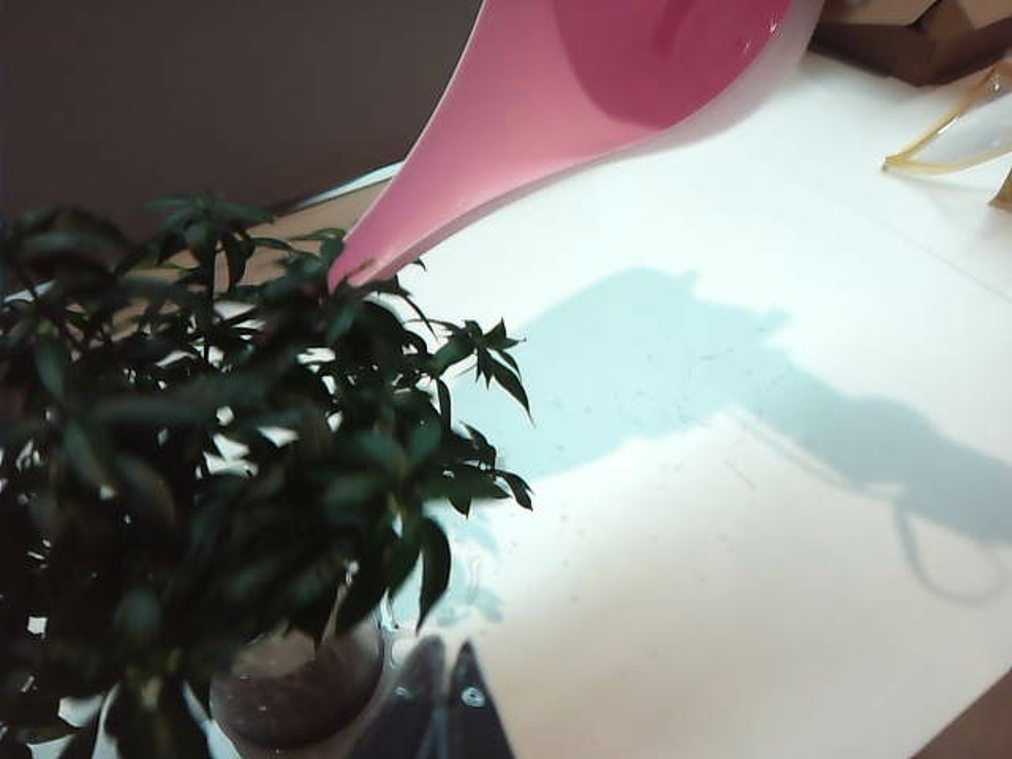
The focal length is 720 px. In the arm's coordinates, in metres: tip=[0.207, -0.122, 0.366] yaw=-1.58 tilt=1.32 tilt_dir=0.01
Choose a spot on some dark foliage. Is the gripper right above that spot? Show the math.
Dark foliage: at (237, 475)
Spot straight below the gripper: below the image
Offset right in the image ≈ -0.080 m
Offset up in the image ≈ 0.091 m
Image right, in the arm's axes = (cos(yaw), sin(yaw)) = (cos(-1.58), sin(-1.58)) = (-0.009, -1.000)
Image up, in the arm's axes = (-sin(yaw), cos(yaw)) = (1.000, -0.009)
Move = offset right · image right + offset up · image up = -0.080 · (-0.009, -1.000) + 0.091 · (1.000, -0.009) = (0.092, 0.079) m
Target = tip + move = (0.207, -0.122) + (0.092, 0.079) = (0.299, -0.043) m
Distance to move = √(0.092² + 0.079²) = 0.121 m
Lined up (within 0.02 m)? 0.121 ≥ 0.02, so no
